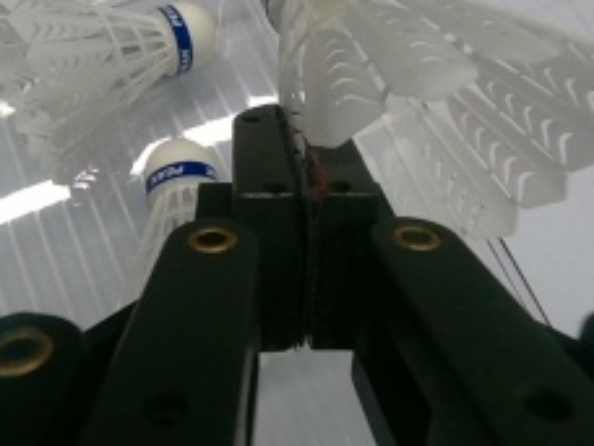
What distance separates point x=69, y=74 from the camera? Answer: I'd say 16.1 cm.
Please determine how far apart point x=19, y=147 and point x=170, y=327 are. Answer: Estimated: 17.8 cm.
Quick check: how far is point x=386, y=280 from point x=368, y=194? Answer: ~1.9 cm
